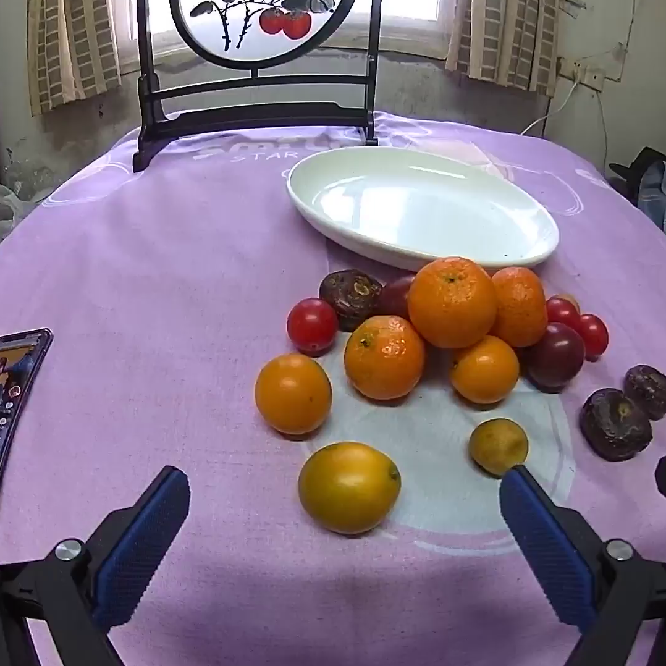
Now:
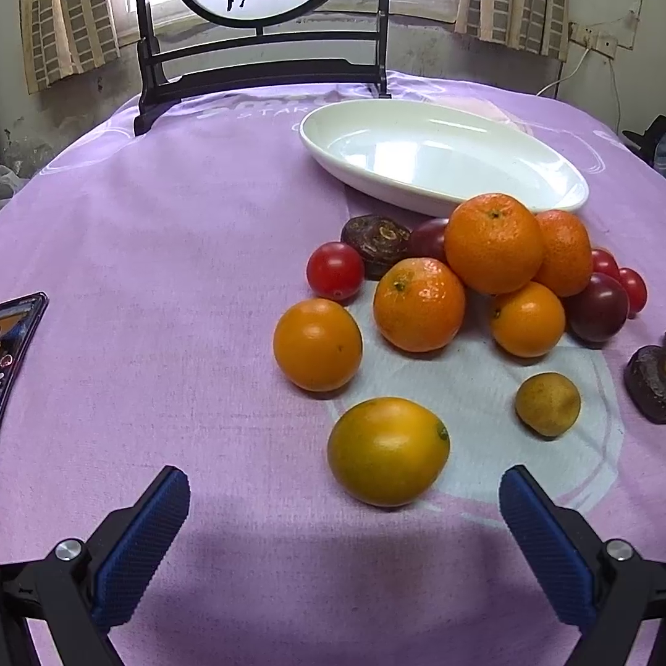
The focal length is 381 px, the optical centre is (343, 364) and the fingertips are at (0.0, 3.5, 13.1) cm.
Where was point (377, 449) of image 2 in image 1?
[337, 486]
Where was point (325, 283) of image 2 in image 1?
[302, 336]
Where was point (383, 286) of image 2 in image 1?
[353, 341]
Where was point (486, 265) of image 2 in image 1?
[441, 325]
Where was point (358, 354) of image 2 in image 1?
[327, 402]
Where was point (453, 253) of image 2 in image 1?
[414, 313]
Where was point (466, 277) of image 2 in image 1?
[425, 334]
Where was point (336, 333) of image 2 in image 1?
[307, 385]
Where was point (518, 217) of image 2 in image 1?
[473, 280]
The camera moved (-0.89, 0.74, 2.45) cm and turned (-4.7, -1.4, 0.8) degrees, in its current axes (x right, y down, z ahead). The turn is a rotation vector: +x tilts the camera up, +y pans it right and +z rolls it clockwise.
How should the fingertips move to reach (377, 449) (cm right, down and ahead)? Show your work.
Same point in image 1: (337, 486)
Lens distortion: small
With the camera's turn undone = (337, 486) rotated by (4.7, 1.4, -0.8) degrees = (348, 452)
Shift in x = 348 - 377 = -29 px
Pixels from centre = 348 - 343 = 5 px
Depth = (focal length · move right - pixels from centre · move ahead) / shift = (381 · (-0.89) - 5 · 2.45) / (-29) = (-339.09 - 12.25) / (-29) = -351.34 / (-29) = 12.1 cm
Right of the camera = (x - centre x) · depth / focal length = (377 - 343) · 12.1 / 381 = 1.1 cm
Down from the camera = (y - centre y) · depth / focal length = (449 - 364) · 12.1 / 381 = 2.7 cm
Offset = (right, down, depth) - fingertips = (1.1, 2.7, 12.1) - (0.0, 3.5, 13.1) = (1.1, -0.8, -1.0) cm
Would closing now pinch that exact spot? yes
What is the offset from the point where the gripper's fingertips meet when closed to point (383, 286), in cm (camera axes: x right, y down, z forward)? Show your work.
Same point in image 1: (353, 341)
Lens distortion: too large to triangulate
Depth by eye ≈ 16.6 cm
Right of the camera = (x - centre x) · depth / focal length = (383 - 343) · 16.6 / 381 = 1.7 cm
Down from the camera = (y - centre y) · depth / focal length = (286 - 364) · 16.6 / 381 = -3.4 cm
Offset = (right, down, depth) - fingertips = (1.7, -3.4, 16.6) - (0.0, 3.5, 13.1) = (1.7, -6.9, 3.5) cm
Would closing now pinch that exact spot? no
